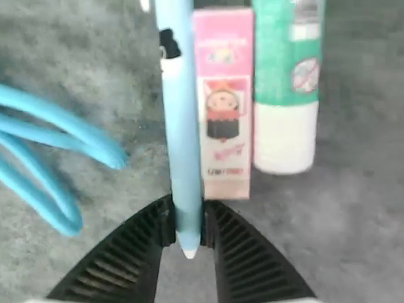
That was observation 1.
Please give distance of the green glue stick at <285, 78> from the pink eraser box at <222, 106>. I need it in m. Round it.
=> 0.02m
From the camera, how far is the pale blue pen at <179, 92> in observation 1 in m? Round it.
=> 0.10m
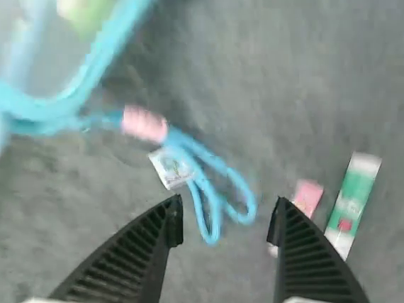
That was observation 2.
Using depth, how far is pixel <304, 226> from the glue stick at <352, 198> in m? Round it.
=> 0.15m
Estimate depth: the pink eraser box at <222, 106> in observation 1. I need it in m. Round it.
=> 0.10m
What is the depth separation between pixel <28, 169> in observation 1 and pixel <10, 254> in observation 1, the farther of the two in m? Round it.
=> 0.02m
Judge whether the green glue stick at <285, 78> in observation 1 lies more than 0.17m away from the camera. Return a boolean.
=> false
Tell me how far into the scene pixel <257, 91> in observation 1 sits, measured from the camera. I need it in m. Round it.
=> 0.10m
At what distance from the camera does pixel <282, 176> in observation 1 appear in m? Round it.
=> 0.12m
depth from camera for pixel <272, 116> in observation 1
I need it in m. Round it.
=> 0.10m
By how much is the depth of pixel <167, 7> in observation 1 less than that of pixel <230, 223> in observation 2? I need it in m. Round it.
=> 0.15m
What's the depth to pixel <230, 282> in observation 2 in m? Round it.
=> 0.25m
